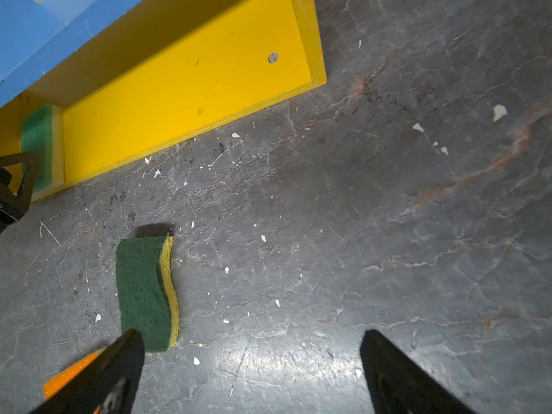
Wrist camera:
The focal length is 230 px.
point x=65, y=303 camera depth: 309 mm.
camera range to point x=116, y=155: 281 mm.
distance from camera to point x=323, y=120: 216 mm.
point x=255, y=177 observed depth: 232 mm.
shallower of point x=187, y=317 and point x=21, y=279: Point x=187, y=317.
